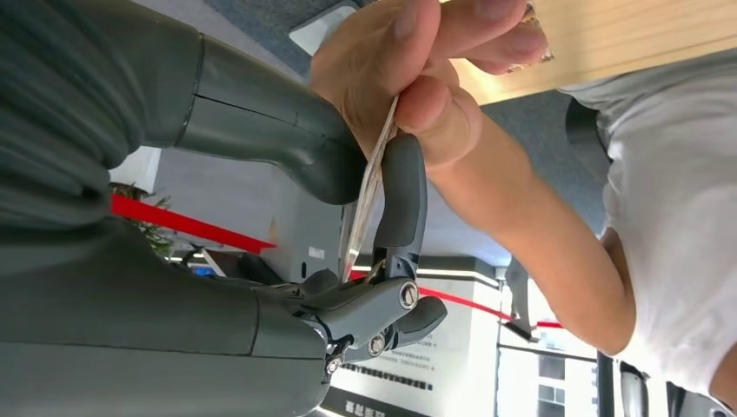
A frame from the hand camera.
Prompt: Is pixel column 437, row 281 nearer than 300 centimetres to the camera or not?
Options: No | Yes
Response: No

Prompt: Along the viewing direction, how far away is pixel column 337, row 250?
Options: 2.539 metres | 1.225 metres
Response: 1.225 metres

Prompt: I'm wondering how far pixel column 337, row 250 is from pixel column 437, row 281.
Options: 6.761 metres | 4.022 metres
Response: 4.022 metres

